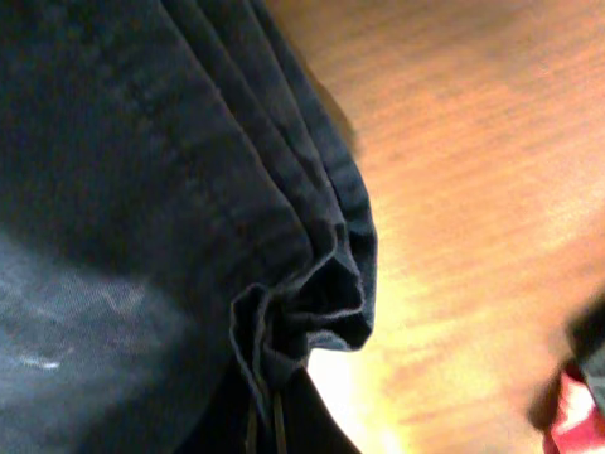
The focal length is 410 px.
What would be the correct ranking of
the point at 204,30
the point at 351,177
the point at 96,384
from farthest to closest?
the point at 96,384 > the point at 351,177 > the point at 204,30

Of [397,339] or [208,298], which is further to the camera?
[397,339]

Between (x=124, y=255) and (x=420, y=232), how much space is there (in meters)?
0.072

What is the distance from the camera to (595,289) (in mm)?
142

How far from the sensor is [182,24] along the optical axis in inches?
2.63

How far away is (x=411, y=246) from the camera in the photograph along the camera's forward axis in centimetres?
10.9

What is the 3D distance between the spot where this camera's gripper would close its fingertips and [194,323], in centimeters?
2.3

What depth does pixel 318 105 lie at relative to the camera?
7.8 centimetres

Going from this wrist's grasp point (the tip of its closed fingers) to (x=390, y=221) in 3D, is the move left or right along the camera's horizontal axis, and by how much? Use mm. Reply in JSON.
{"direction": "right", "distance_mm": 31}

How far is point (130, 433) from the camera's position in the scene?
0.414 feet

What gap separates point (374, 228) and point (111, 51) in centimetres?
6.6

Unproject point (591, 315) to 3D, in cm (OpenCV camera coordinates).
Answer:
(9.9, 3.1, 15.1)

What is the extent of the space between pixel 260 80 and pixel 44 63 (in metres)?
0.037

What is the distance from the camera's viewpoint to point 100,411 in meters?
0.120

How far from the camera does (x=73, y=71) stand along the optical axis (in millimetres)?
66

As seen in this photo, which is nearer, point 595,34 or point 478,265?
point 595,34

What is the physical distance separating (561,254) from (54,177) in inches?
5.29

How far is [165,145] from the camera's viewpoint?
77 mm

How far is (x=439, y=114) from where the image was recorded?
3.41 inches

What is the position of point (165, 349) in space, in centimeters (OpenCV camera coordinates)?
(-3.7, 3.4, 10.9)

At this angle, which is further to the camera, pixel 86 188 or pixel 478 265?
pixel 478 265

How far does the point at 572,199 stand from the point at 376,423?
0.357 ft

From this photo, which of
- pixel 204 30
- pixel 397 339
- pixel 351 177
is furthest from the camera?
pixel 397 339

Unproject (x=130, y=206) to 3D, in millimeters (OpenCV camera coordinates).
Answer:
(-36, -4, 83)

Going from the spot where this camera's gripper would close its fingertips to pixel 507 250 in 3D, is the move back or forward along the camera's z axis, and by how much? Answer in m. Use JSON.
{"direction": "forward", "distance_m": 0.025}

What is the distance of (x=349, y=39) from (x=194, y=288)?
6.4 centimetres

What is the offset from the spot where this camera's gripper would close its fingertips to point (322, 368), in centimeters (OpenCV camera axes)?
(1.6, 1.2, 3.9)
